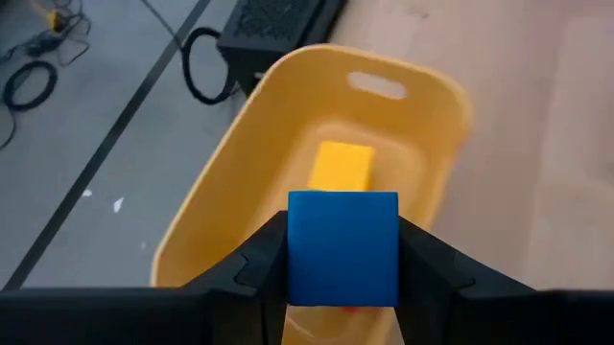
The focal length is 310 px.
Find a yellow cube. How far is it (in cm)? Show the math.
Pixel: (342, 168)
Endpoints: (315, 164), (369, 172)
Apparent size = sqrt((369 - 315)^2 + (172 - 164)^2) = 55 px
Actual size ≈ 2.9 cm
Distance from the camera = focal length * actual size / apparent size = 310 * 2.9 / 55 = 16.3 cm
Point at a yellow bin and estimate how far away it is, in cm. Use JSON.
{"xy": [338, 94], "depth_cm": 18.4}
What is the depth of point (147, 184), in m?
1.19
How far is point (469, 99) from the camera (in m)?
0.20
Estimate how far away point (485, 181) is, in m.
0.18
